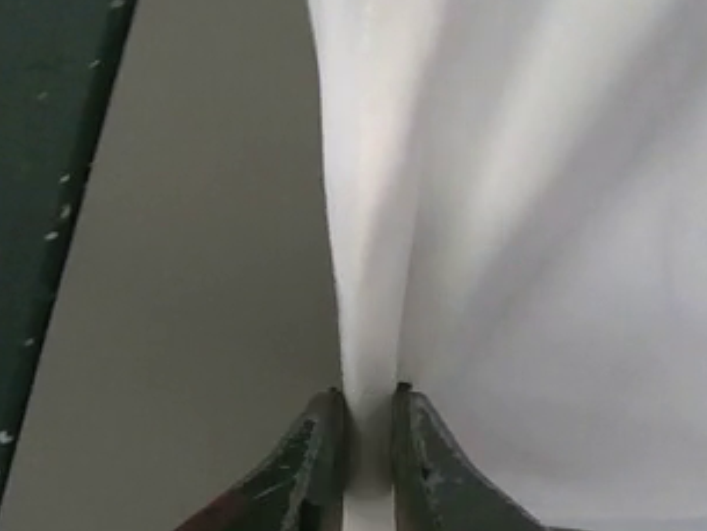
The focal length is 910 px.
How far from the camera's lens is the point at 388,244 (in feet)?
0.474

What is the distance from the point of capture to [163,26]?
15.4 centimetres

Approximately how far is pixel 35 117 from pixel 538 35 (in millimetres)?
88

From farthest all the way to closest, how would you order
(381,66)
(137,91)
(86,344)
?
(86,344), (137,91), (381,66)

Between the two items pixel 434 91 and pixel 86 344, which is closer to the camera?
pixel 434 91

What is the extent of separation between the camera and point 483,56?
5.50 inches

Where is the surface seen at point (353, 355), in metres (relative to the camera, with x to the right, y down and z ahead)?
(0.000, 0.015, 0.150)

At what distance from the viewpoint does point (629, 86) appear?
0.457ft

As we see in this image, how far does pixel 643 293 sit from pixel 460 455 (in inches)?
2.23

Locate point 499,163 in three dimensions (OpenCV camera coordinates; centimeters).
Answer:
(2.3, -1.6, 14.5)

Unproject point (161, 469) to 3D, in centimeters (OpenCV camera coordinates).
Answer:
(-4.0, 4.3, 19.0)

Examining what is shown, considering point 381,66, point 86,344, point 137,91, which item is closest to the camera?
point 381,66

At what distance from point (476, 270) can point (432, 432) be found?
0.037 metres

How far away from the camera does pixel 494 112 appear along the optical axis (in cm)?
14.2

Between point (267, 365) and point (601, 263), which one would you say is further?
point (267, 365)

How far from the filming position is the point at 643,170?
0.146 meters

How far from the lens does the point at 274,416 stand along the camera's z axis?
18.0 centimetres

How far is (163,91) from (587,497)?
109 millimetres

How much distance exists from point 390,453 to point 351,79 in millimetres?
63

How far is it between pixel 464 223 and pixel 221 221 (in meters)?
0.046

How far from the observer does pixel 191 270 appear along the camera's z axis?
0.171 meters

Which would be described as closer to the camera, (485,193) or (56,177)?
(485,193)

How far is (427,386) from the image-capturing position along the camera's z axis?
0.163 meters
